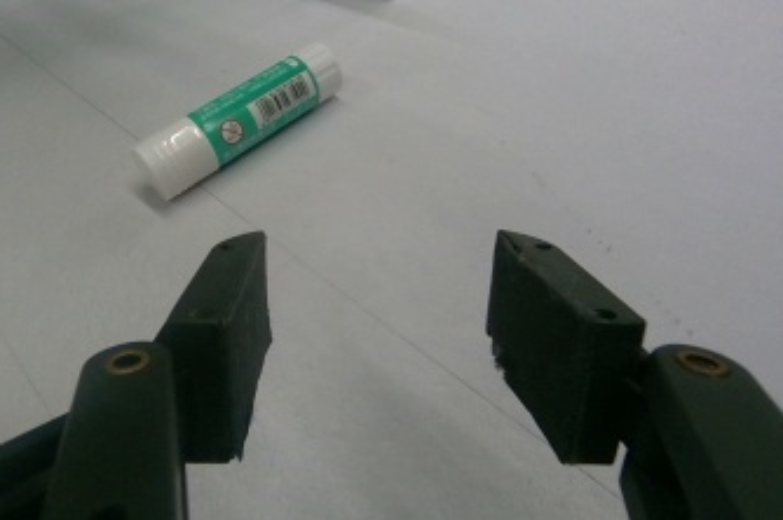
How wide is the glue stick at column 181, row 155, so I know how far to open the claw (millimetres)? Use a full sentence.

The span of the glue stick at column 181, row 155 from edge to edge is 25 millimetres.

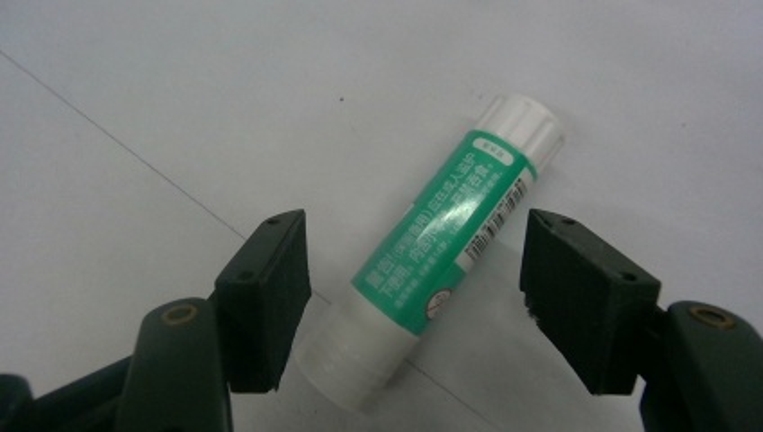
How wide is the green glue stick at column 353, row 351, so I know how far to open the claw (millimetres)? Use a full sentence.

The span of the green glue stick at column 353, row 351 from edge to edge is 22 millimetres.

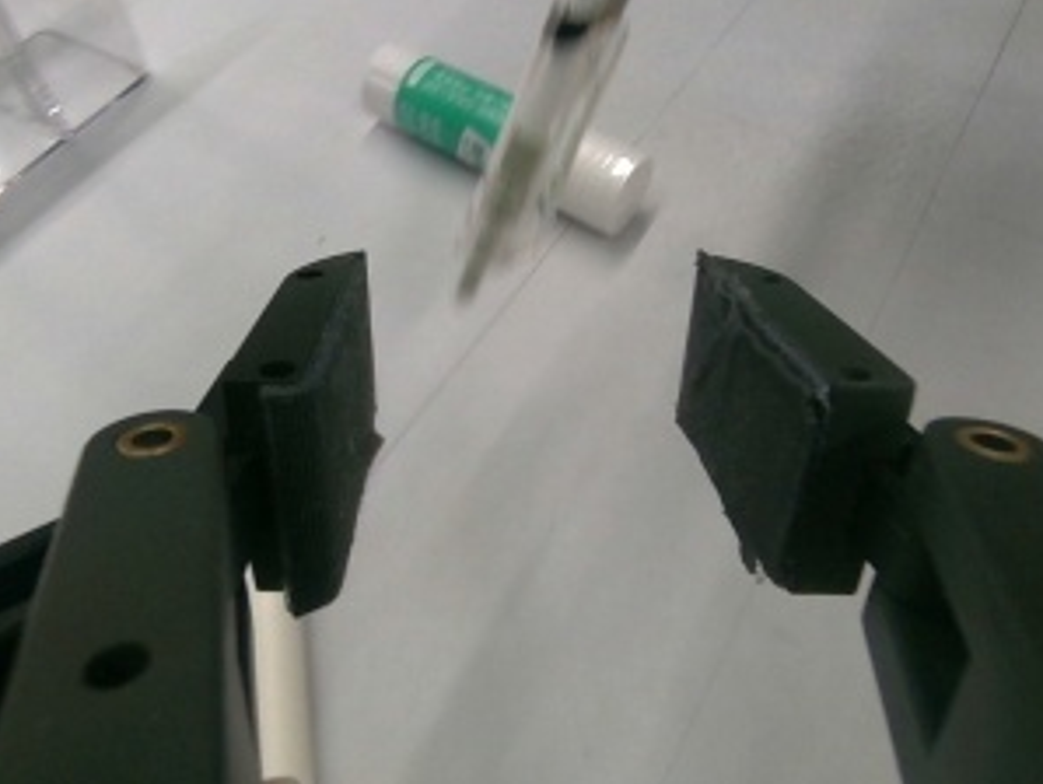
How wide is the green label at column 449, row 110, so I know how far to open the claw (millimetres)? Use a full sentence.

The span of the green label at column 449, row 110 from edge to edge is 24 millimetres.

